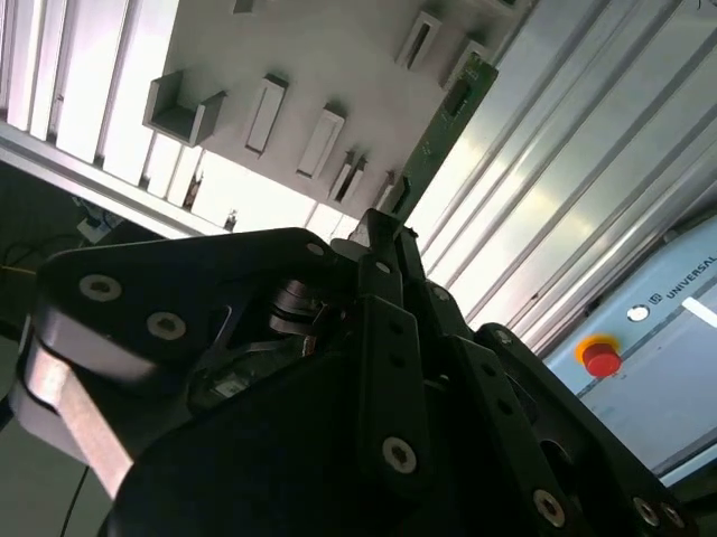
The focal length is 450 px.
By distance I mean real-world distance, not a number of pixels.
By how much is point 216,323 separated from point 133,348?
0.092 feet

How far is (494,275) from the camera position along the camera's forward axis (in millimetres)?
403

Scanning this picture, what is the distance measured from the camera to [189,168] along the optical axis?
370 mm

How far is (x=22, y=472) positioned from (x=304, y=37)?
1.681 metres

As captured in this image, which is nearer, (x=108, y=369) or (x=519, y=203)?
(x=108, y=369)

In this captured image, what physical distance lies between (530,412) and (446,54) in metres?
0.268

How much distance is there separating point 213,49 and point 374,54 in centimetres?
11.4

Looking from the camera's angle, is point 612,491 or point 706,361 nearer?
point 612,491

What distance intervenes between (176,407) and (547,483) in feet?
0.202

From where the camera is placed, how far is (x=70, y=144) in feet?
1.196

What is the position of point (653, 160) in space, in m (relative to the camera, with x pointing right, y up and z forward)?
(0.228, 0.080, 0.337)

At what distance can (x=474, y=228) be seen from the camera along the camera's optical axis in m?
0.379

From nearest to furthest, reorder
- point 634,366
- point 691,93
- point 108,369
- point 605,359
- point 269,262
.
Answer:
point 108,369 → point 269,262 → point 691,93 → point 605,359 → point 634,366

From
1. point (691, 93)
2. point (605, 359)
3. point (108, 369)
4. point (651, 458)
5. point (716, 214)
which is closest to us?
point (108, 369)

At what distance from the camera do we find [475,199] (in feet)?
1.198

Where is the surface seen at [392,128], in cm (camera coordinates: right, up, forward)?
(2.7, 10.3, 33.2)

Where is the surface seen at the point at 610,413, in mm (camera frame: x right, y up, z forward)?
(254, -149, 441)

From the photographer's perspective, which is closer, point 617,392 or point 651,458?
point 617,392

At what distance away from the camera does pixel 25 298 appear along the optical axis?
1.486m

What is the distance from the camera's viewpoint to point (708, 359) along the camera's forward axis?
0.395 m

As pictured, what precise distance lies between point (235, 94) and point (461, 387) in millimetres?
300

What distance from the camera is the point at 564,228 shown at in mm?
373

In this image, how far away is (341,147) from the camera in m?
0.341
